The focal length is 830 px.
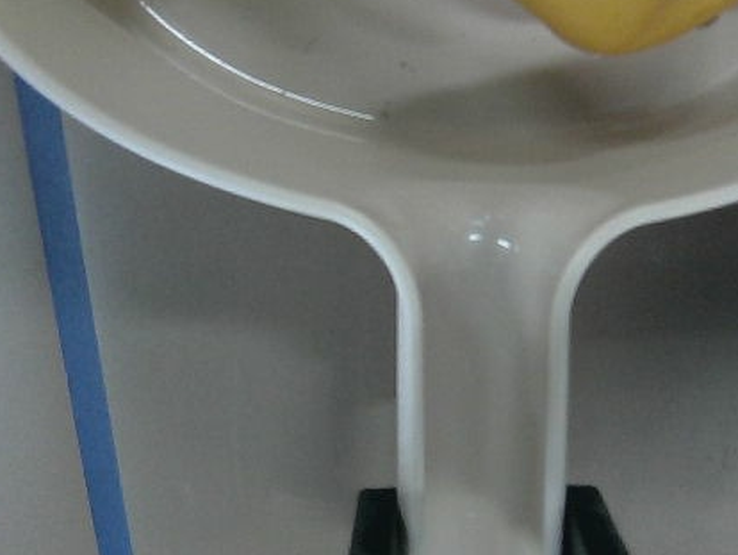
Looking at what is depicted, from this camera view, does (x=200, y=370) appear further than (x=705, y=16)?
Yes

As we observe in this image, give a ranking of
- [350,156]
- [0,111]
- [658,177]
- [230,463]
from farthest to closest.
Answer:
[230,463], [0,111], [350,156], [658,177]

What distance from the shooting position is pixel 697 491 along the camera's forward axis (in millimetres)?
230

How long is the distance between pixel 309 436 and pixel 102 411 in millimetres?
57

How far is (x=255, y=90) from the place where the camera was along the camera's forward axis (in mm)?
195

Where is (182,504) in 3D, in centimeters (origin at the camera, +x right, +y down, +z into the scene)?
(-5.3, 6.5, 23.8)

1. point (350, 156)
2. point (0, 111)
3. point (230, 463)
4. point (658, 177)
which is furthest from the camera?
point (230, 463)

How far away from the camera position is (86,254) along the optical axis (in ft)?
0.725

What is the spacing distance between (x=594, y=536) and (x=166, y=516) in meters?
0.147

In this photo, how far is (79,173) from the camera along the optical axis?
8.51 inches

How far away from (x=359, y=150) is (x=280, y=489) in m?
0.103

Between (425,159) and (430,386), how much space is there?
54mm

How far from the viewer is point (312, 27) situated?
19.6 cm

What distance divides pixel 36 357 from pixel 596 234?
0.156 m

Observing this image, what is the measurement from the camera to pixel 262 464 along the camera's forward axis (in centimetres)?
23.4

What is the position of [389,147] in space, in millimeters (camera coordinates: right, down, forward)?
(5, -30, 193)

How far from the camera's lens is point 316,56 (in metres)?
0.197

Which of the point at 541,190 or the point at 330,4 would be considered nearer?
the point at 541,190

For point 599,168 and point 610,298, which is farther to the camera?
point 610,298

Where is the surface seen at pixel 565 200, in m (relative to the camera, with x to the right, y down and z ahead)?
(0.037, -0.014, 0.154)

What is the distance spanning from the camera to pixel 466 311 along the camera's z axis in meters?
0.159

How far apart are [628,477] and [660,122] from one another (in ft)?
0.330

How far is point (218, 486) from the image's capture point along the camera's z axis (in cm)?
23.6
